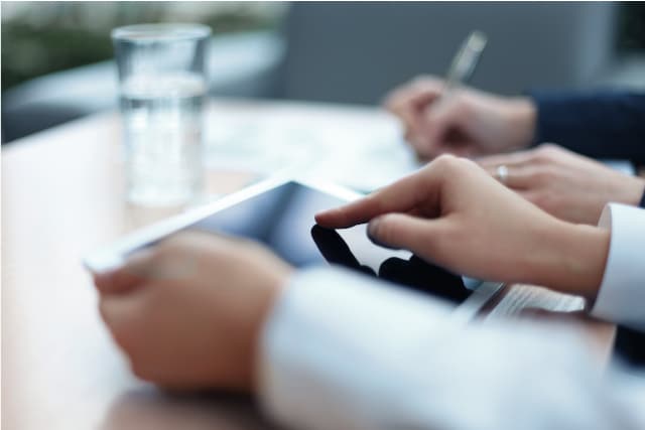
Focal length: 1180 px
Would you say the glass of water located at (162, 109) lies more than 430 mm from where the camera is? Yes
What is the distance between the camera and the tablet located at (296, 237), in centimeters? Approximately 62.6 cm
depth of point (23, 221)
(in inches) Approximately 31.4 in
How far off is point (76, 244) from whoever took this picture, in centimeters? Approximately 75.5 cm
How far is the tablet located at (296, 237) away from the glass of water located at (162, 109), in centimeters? Approximately 29.1 cm
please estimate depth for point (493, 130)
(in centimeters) Approximately 105.9 cm
